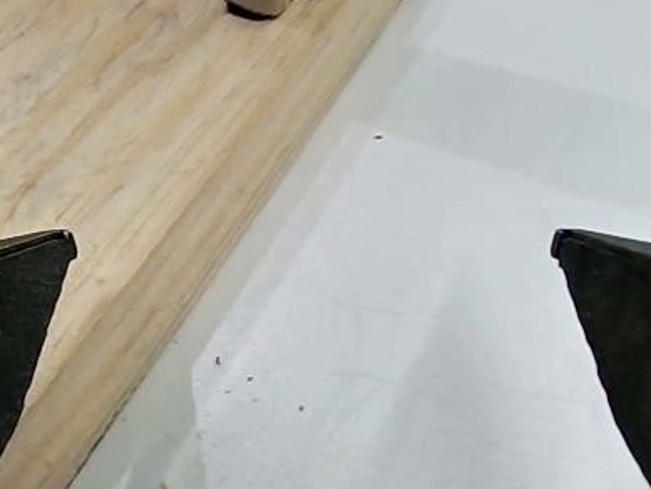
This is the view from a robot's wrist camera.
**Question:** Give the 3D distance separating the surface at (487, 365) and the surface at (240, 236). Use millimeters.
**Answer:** Roughly 69 millimeters.

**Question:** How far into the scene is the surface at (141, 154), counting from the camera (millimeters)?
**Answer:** Roughly 125 millimeters.

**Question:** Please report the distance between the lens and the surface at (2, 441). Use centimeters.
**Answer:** Roughly 7.8 centimeters.

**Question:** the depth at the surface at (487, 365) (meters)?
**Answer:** Roughly 0.118 meters.

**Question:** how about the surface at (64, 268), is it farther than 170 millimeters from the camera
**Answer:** Nope.

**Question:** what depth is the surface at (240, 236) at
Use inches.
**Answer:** Roughly 5.4 inches.

